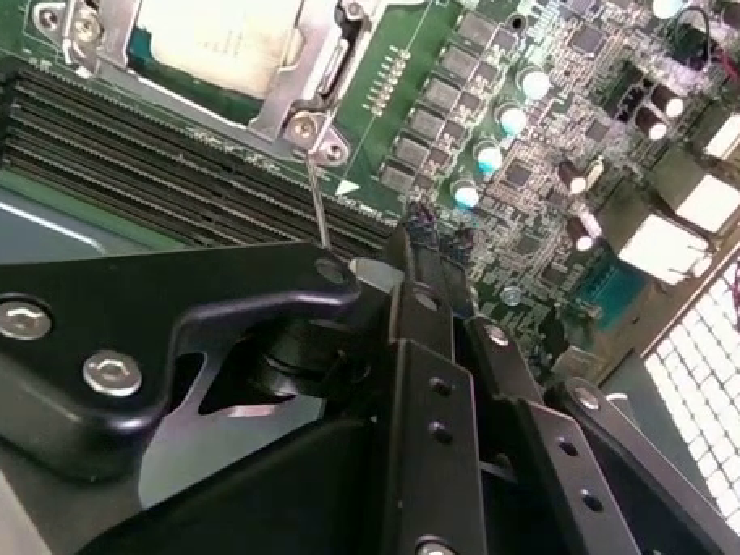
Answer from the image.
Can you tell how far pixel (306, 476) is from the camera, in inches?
2.9 inches
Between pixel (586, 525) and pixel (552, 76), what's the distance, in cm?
15.6 centimetres
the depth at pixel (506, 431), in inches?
3.8 inches
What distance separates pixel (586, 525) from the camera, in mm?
76 millimetres
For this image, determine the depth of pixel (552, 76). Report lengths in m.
0.199 metres
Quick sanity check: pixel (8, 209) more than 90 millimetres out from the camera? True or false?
True
